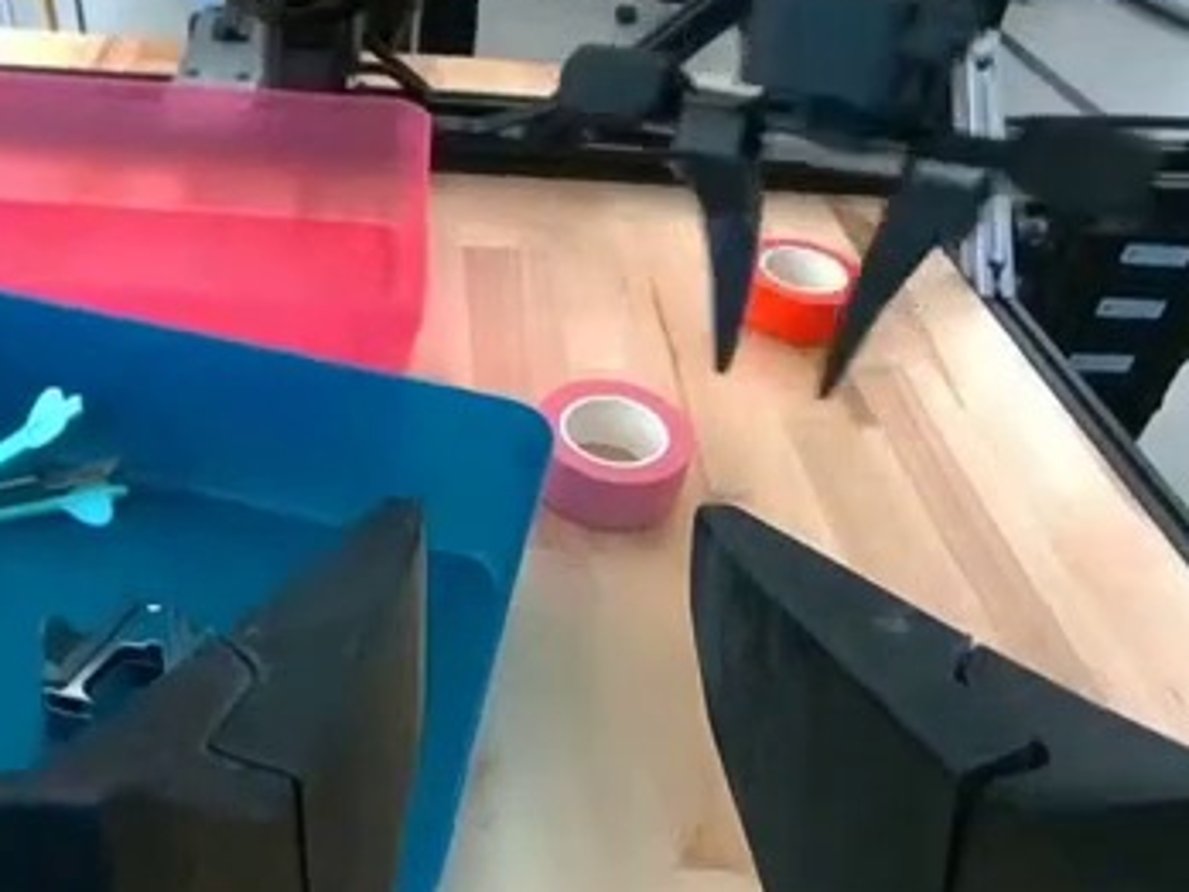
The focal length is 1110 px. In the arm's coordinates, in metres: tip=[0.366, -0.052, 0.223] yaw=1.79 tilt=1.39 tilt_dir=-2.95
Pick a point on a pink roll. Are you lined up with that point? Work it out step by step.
Pink roll: pixel (623, 459)
Going straight down, the gripper lands: below the picture
Gap right in the picture ≈ 0.075 m
Gap up in the picture ≈ 0.283 m
Picture right, in the arm's axes = (cos(yaw), sin(yaw)) = (cos(1.79), sin(1.79)) = (-0.217, 0.976)
Picture up, in the arm's axes = (-sin(yaw), cos(yaw)) = (-0.976, -0.217)
Move = gap right × picture right + gap up × picture up = 0.075 × (-0.217, 0.976) + 0.283 × (-0.976, -0.217) = (-0.292, 0.012) m
Target = tip + move = (0.366, -0.052) + (-0.292, 0.012) = (0.074, -0.040) m
Length of the move = √((-0.292)² + 0.012²) = 0.292 m
Lined up (within 0.02 m)? 0.292 ≥ 0.02, so no
